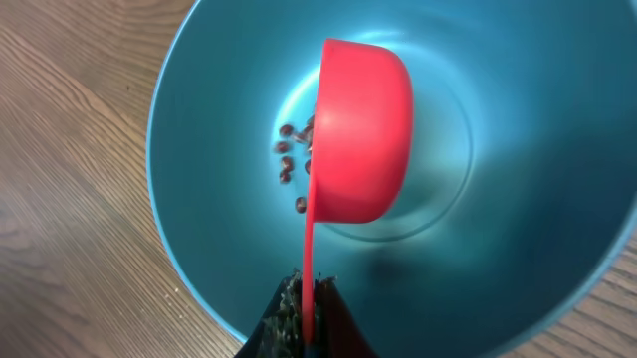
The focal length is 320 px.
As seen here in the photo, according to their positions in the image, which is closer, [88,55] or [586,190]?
[586,190]

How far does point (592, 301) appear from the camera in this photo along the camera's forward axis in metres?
0.15

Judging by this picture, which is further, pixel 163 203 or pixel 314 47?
pixel 314 47

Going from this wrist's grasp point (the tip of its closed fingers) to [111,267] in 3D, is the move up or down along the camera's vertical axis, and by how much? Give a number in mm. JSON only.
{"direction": "down", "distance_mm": 42}

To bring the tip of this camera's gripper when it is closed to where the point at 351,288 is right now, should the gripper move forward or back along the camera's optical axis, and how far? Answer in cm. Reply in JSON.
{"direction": "forward", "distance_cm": 5.1}

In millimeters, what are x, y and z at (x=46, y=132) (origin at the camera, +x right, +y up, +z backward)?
(-283, 47, -336)

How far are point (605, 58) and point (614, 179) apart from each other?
1.34 inches

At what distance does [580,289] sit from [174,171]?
14.5 cm

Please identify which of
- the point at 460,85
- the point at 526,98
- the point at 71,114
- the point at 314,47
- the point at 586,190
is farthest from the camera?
the point at 71,114

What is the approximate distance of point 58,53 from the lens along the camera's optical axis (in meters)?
0.35

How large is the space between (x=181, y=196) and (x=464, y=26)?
0.471 ft

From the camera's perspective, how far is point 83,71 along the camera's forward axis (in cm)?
32.8

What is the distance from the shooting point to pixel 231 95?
0.544 feet

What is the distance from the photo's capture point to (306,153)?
0.600 feet

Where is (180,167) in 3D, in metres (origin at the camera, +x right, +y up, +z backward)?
(-0.061, 0.004, -0.145)

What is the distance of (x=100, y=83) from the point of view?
0.32m

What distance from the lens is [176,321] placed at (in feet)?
0.79

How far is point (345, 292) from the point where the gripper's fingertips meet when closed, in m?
0.05

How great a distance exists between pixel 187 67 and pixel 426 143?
0.12m

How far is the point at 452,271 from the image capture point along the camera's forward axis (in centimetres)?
13.0

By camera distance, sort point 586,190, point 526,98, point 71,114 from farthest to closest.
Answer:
point 71,114
point 526,98
point 586,190

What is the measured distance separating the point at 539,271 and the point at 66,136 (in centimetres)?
39.7

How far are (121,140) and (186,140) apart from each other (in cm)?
18.4

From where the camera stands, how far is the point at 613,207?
8.1 cm

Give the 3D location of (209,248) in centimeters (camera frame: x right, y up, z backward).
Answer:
(-4.6, -3.0, -13.9)

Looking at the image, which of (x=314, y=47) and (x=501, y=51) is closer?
(x=501, y=51)

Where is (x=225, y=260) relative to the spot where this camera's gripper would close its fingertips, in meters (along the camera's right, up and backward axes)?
(-0.039, -0.001, -0.045)
